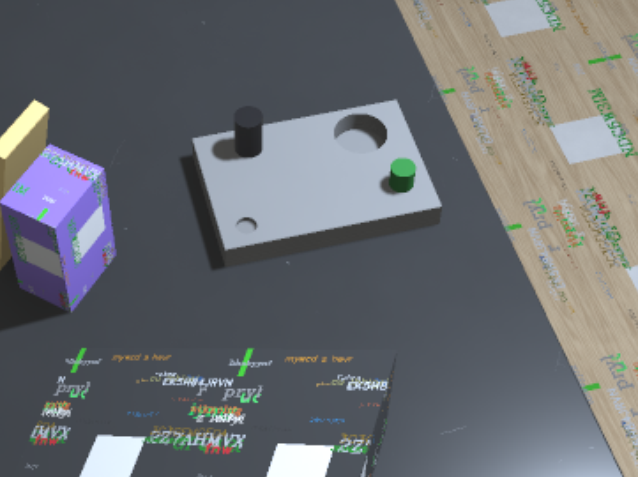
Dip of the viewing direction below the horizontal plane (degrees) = 52 deg
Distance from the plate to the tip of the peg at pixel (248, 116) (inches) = 1 in
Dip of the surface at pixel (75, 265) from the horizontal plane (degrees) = 90 deg
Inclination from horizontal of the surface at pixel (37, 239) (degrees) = 90 deg
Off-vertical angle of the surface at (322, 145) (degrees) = 90 deg
